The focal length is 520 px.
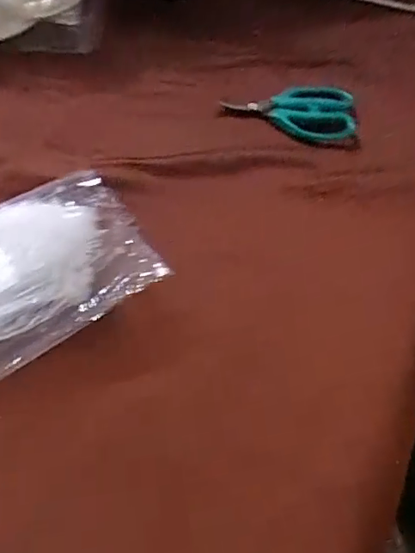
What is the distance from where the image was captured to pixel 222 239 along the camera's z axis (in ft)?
1.48

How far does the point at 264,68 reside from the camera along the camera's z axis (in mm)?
599

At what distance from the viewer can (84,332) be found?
36.8cm

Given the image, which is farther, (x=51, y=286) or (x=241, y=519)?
(x=51, y=286)

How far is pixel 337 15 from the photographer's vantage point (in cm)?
68.2

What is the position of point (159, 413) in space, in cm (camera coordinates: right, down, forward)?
(-3.4, 9.5, 36.7)

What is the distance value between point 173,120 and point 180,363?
26.8 cm

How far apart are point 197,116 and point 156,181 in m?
0.11

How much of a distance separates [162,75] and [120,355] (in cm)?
35.5

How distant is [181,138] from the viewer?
0.51 meters

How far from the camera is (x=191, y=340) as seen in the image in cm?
39.5

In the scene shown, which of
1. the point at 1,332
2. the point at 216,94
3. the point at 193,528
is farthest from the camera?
the point at 216,94

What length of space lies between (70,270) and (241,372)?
0.494ft

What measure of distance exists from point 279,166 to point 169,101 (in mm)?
146

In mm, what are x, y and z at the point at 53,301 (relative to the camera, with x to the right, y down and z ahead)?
(-114, 18, 388)

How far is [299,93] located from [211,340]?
302 millimetres

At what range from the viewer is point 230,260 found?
44.2 cm

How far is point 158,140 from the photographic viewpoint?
508mm

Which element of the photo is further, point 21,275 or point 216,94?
point 216,94

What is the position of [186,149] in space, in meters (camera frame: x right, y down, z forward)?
(-0.020, -0.124, 0.505)

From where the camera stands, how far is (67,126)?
0.51 meters

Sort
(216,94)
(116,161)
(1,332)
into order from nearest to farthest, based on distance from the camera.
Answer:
(1,332) < (116,161) < (216,94)
